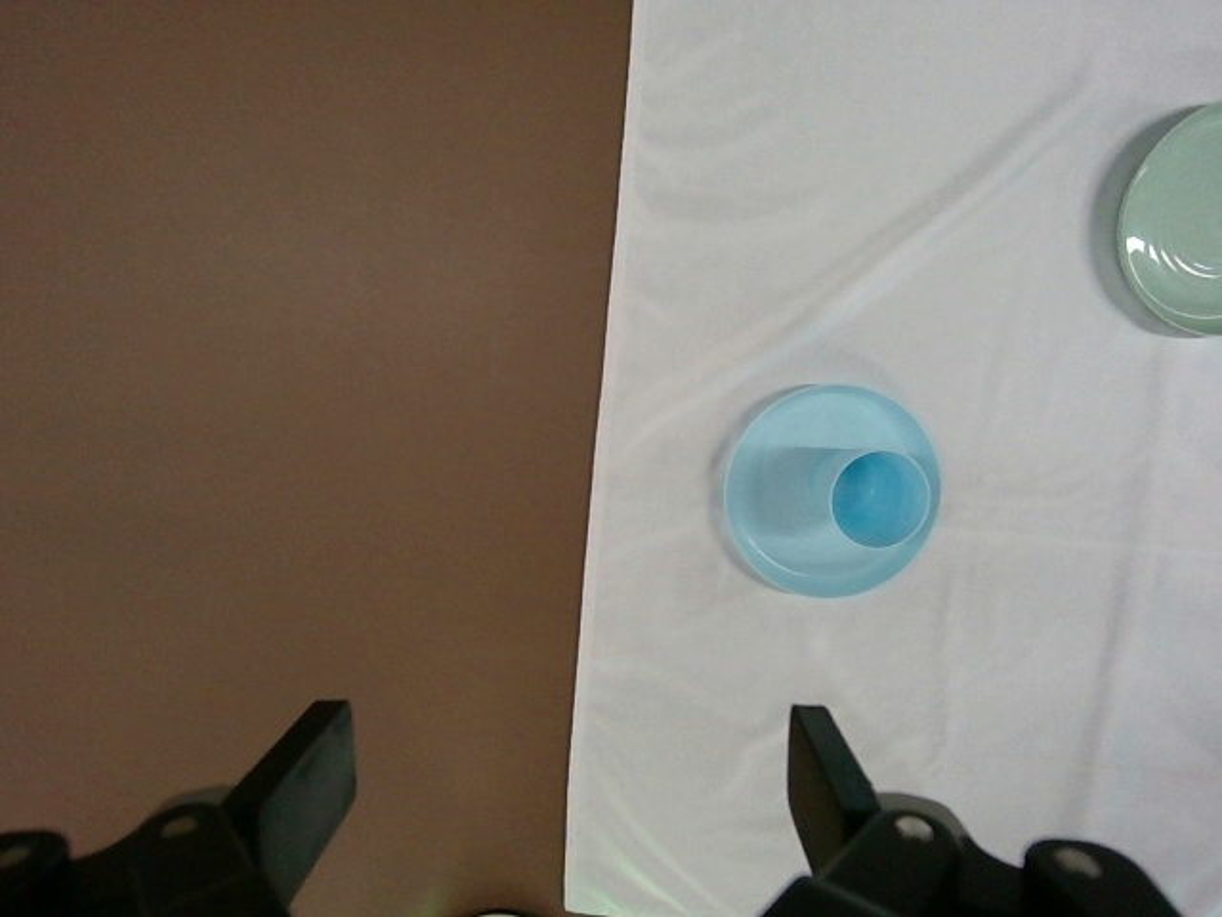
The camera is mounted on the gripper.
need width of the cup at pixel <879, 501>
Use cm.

around 7.4cm

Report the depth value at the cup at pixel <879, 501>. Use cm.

around 59.9cm

